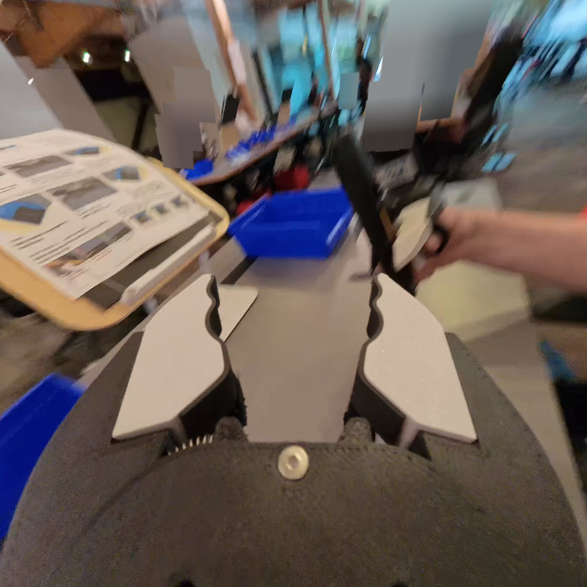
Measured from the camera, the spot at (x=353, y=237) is 0.656 meters away.
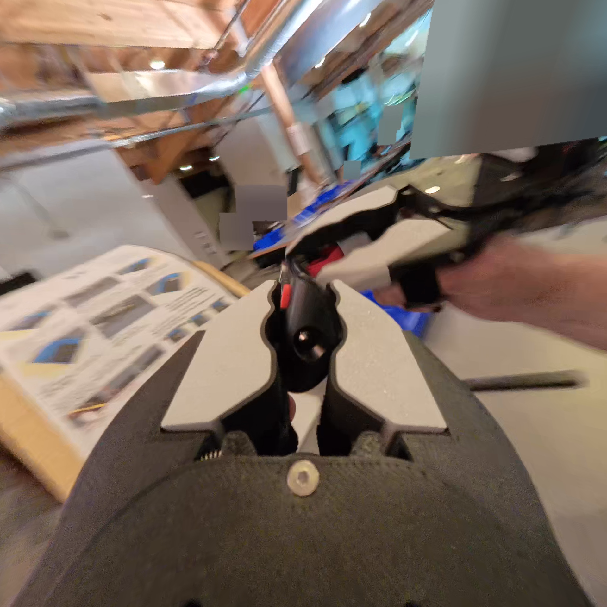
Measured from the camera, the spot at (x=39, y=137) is 3.152 meters away.
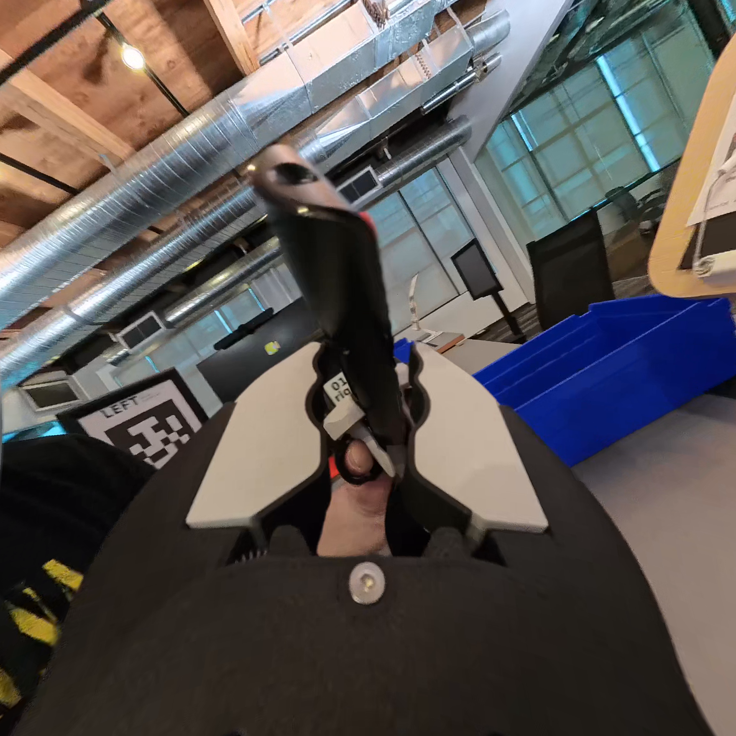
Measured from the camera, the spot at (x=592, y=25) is 3.616 meters away.
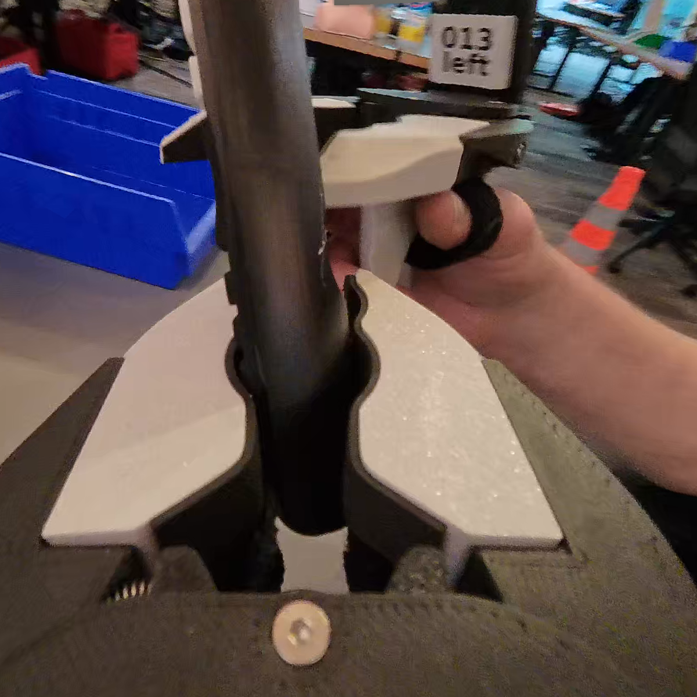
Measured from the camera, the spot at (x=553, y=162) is 3.661 meters away.
